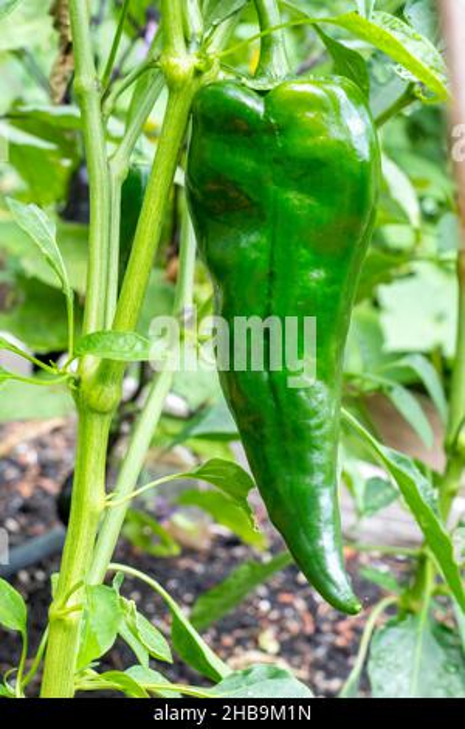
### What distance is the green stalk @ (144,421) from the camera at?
17 inches

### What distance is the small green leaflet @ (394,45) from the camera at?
14 inches

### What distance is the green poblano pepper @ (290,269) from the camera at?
16 inches

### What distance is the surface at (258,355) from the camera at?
16 inches

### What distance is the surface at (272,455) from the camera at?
16 inches

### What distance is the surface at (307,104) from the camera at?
15 inches

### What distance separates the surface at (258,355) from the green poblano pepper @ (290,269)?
1 inch

